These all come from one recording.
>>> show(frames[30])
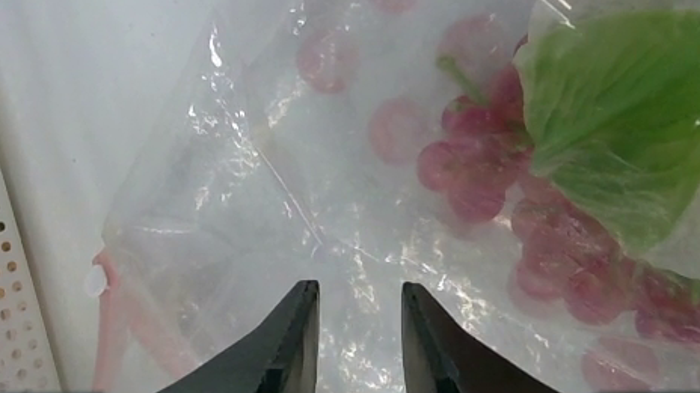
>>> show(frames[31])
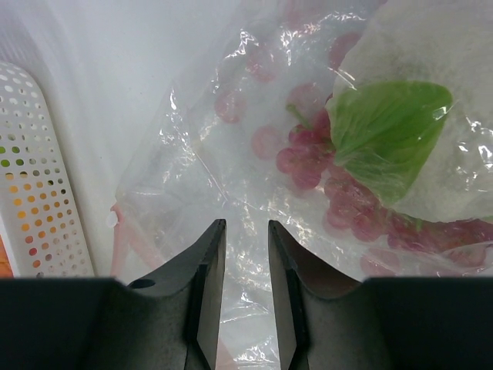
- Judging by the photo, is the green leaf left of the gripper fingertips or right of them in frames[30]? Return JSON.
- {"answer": "right"}
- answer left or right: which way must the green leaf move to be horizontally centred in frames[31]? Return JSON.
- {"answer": "left"}
